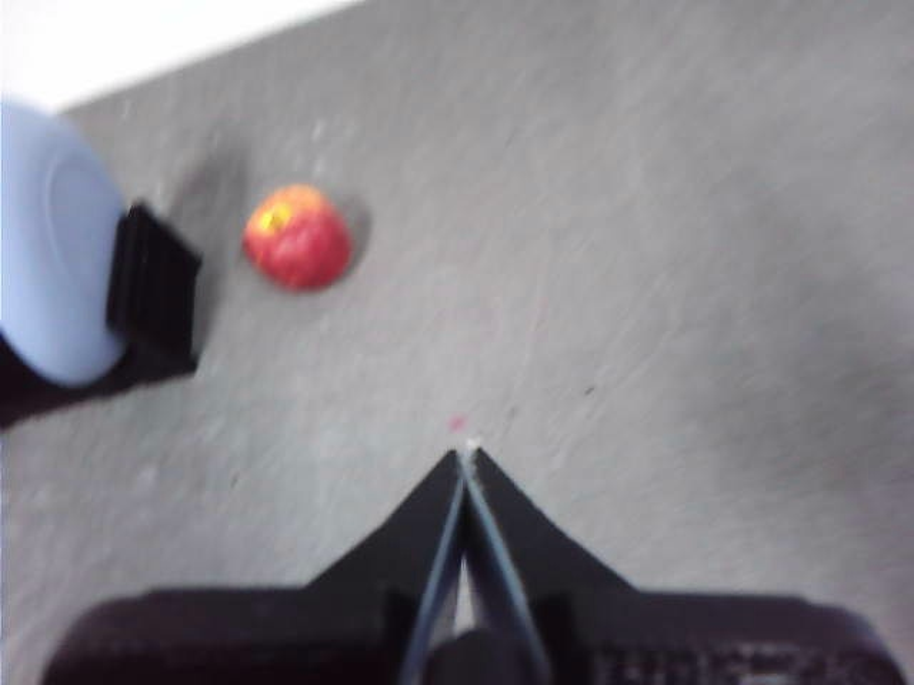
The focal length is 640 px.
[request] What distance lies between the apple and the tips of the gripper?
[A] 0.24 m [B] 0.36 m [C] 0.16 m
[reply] [B] 0.36 m
